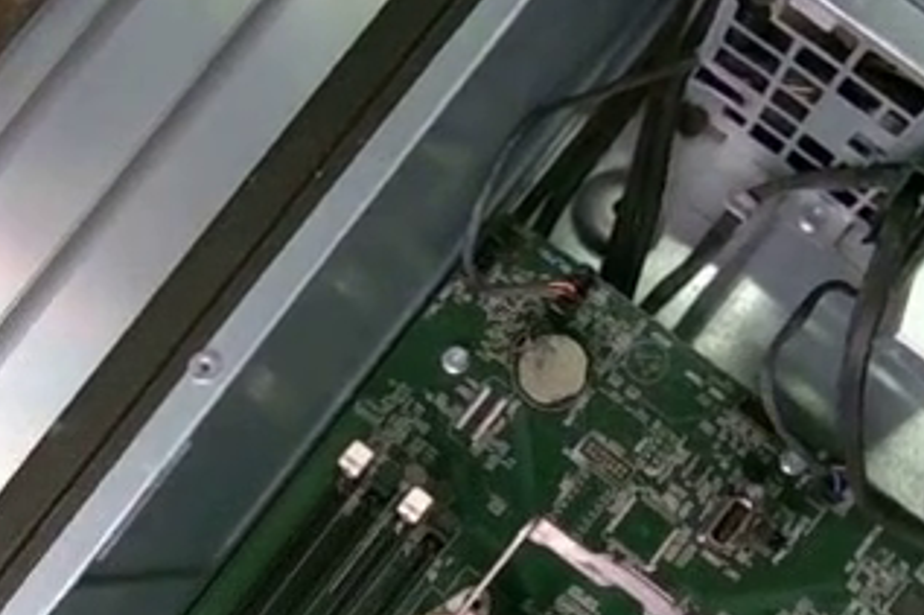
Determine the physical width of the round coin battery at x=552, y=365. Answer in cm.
approximately 2.1 cm
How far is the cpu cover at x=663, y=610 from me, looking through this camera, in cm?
approximately 32.6 cm
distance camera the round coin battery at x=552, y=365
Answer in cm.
approximately 32.7 cm
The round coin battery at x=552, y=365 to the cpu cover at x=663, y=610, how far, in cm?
approximately 7.6 cm
